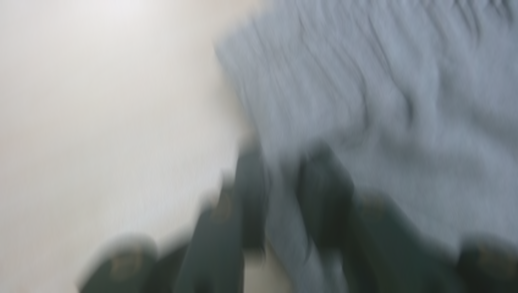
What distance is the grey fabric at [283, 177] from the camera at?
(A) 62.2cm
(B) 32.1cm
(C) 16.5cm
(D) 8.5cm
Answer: (D) 8.5cm
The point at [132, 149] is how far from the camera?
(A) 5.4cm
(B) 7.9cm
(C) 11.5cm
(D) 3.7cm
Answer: (C) 11.5cm
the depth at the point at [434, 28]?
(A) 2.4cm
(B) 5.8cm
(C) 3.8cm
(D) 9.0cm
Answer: (D) 9.0cm
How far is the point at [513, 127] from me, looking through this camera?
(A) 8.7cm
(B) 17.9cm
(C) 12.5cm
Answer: (A) 8.7cm
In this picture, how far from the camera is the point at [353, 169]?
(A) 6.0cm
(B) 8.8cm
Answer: (B) 8.8cm
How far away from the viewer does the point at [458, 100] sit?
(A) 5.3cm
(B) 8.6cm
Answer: (B) 8.6cm
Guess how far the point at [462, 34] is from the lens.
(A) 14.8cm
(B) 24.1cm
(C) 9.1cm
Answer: (C) 9.1cm
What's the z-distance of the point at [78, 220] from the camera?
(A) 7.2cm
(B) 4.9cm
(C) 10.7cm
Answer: (C) 10.7cm
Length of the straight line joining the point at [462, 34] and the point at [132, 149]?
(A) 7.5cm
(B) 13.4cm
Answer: (B) 13.4cm
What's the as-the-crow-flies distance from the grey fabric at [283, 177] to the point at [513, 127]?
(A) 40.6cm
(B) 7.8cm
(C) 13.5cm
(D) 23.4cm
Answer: (B) 7.8cm
